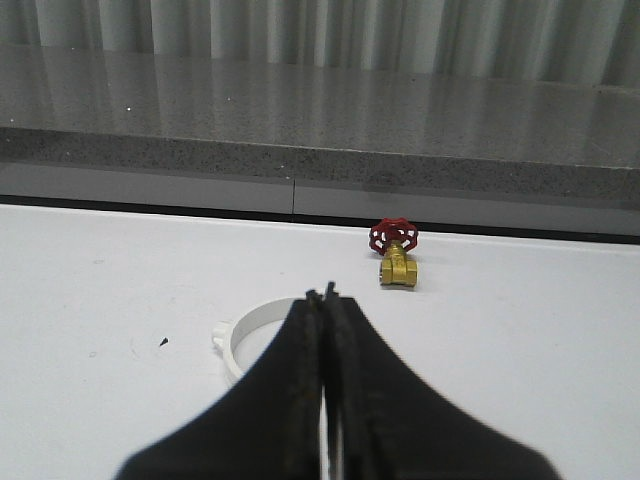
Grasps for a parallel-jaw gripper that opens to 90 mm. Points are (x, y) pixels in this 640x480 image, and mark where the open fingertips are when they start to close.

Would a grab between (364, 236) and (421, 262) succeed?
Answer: Yes

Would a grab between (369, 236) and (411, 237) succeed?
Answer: No

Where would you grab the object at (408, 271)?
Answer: [[360, 242], [426, 274]]

